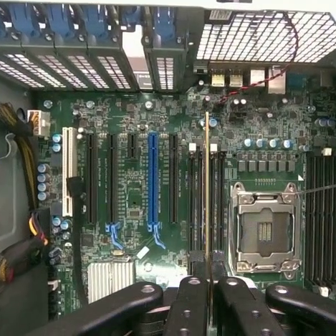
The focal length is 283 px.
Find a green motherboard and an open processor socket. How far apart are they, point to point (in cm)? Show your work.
Green motherboard: at (133, 200), depth ~ 28.7 cm
Open processor socket: at (263, 232), depth ~ 29.3 cm
Offset in the image plane ~ 13.8 cm
Depth offset = 29.3 - 28.7 = 0.6 cm
Total distance = sqrt(offset in the image plane**2 + depth offset**2) = sqrt(13.8**2 + 0.6**2) = 13.8 cm
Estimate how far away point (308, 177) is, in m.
0.29
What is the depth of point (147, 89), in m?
0.28
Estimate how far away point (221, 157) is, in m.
0.28
